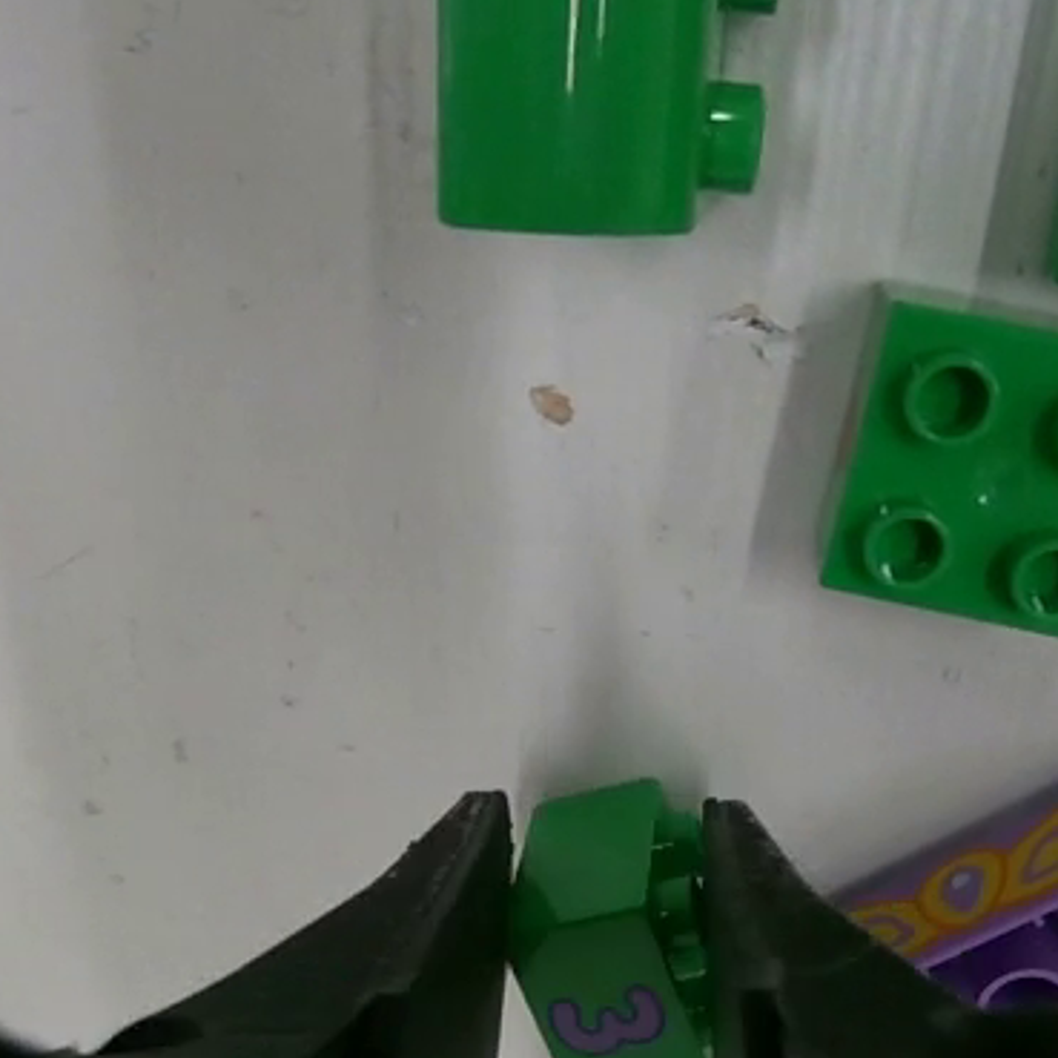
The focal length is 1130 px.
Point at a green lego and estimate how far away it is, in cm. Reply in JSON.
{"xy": [1004, 440], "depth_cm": 11.4}
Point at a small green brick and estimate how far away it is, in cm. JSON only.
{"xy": [612, 967], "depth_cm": 13.6}
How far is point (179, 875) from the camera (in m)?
0.178
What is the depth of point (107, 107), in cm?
12.7
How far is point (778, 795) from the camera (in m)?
0.159
